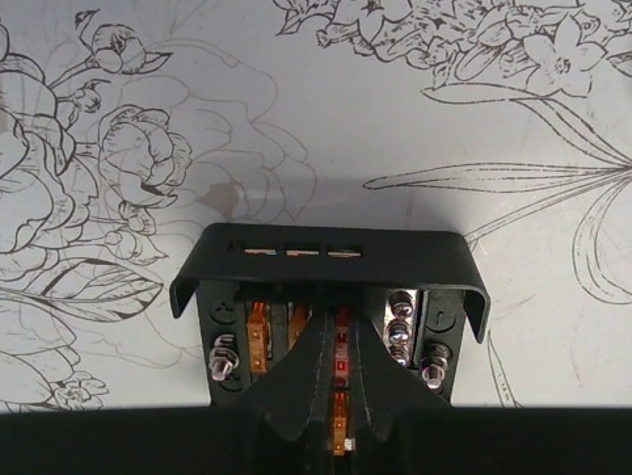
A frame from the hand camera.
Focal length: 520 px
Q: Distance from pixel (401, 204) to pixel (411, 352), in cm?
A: I get 4.7 cm.
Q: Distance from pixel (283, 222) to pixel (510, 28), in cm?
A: I get 8.6 cm.
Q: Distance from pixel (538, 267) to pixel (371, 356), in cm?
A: I get 9.1 cm.
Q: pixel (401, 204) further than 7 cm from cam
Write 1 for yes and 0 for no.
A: 1
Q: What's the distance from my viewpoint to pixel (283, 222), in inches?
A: Depth: 6.6 in.
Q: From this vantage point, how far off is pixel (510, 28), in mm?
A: The depth is 135 mm.
